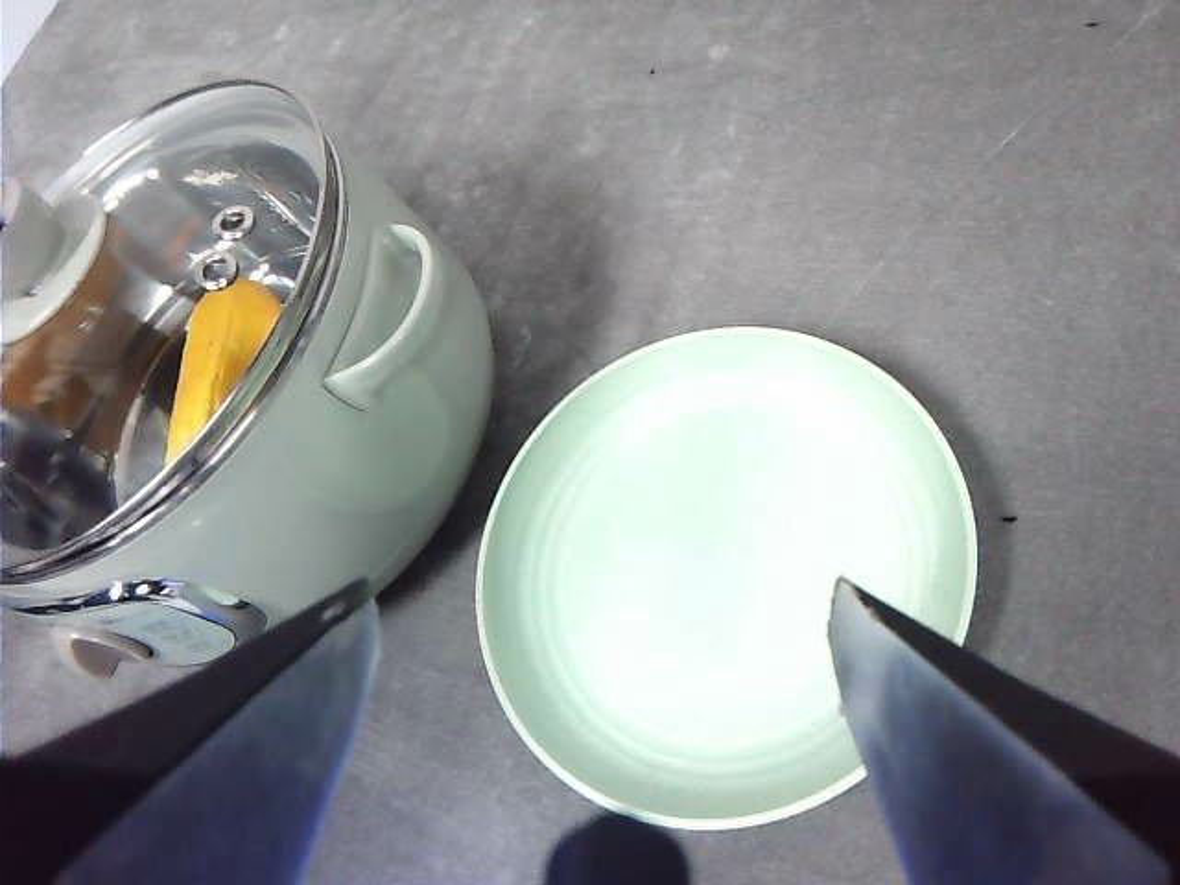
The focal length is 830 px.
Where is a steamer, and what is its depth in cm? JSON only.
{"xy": [353, 445], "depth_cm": 33.0}
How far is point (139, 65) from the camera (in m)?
0.790
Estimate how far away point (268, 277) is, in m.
0.443
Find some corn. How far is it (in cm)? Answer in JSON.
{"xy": [218, 360], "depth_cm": 39.6}
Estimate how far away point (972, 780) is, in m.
0.092
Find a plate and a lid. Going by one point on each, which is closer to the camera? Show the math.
Plate: at (729, 555), depth ≈ 34.5 cm
Lid: at (187, 297), depth ≈ 44.5 cm
Depths: 34.5 < 44.5
Answer: plate
